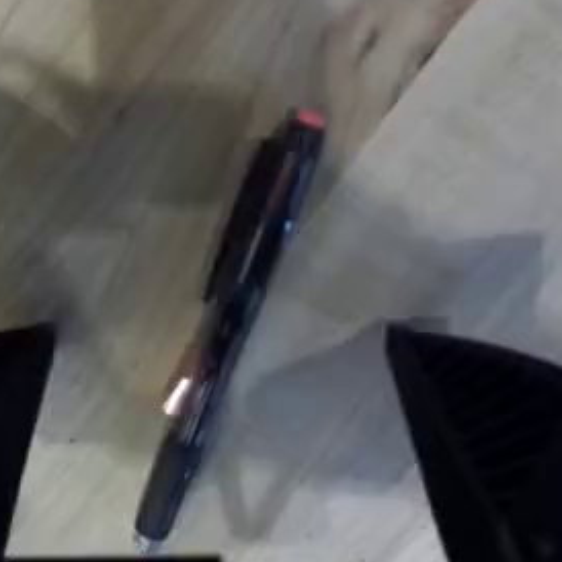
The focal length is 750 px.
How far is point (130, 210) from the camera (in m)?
0.20
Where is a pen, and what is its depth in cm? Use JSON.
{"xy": [226, 323], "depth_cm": 20.4}
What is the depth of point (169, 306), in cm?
20.7
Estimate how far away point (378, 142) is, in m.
0.20
